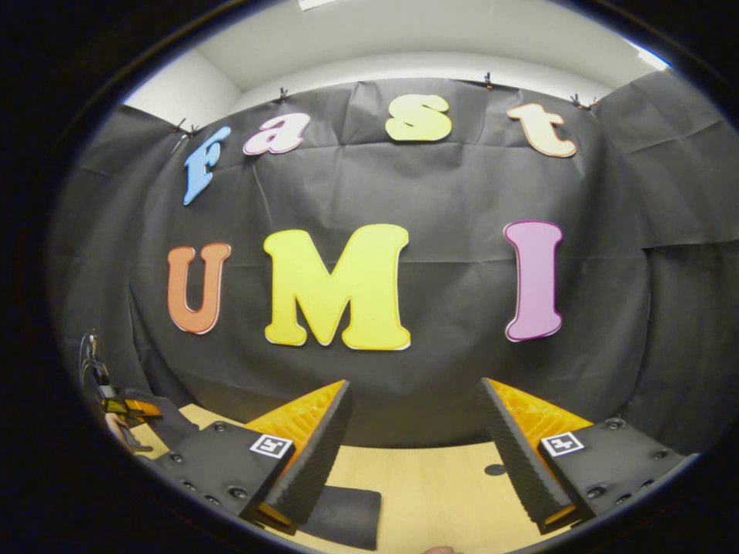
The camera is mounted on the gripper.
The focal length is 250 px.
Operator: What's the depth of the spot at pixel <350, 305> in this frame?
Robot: 23.3 inches.
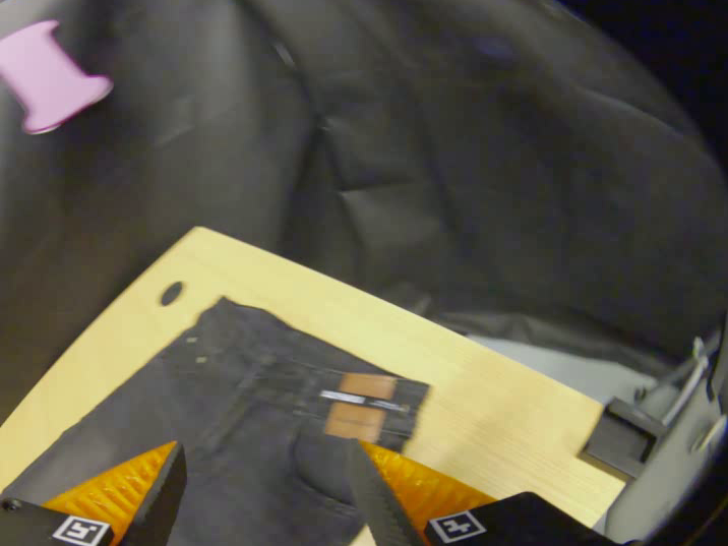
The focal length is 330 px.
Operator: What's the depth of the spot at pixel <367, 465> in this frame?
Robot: 4.3 inches.
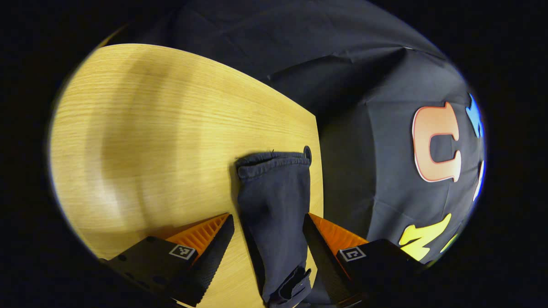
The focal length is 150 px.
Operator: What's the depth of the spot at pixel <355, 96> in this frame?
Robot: 15.8 inches.
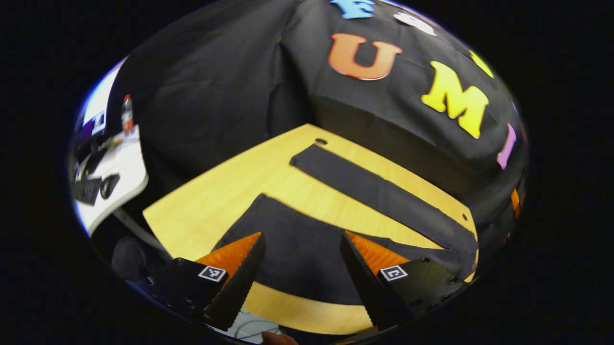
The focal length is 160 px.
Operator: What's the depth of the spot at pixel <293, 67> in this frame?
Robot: 21.4 inches.
